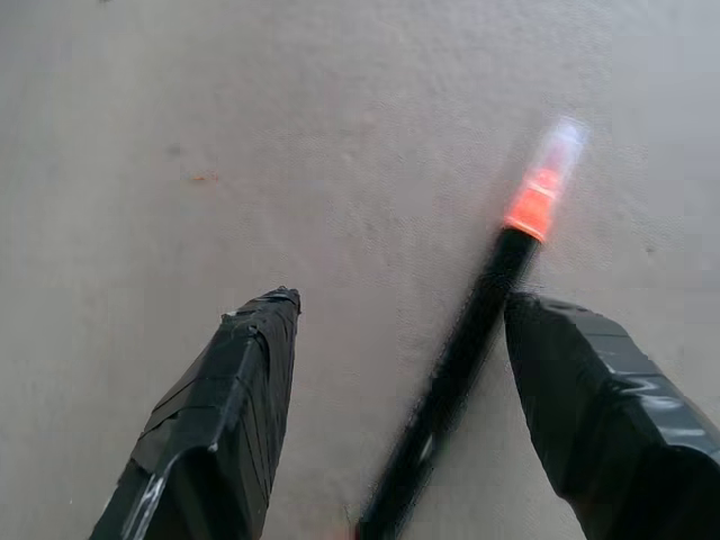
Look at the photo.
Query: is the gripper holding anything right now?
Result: No, the jaws are open and nothing is gripped, though the right fingertip looks to be right up against the object on the surface.
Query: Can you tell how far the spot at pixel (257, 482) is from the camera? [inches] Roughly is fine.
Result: approx. 3 inches
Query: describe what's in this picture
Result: Two black tape-wrapped gripper fingers are open over a plain grey surface, with a black pen or marker that has a bright orange section and a clear tip lying diagonally between them.
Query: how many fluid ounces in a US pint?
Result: There are 16 US fluid ounces in a US pint.
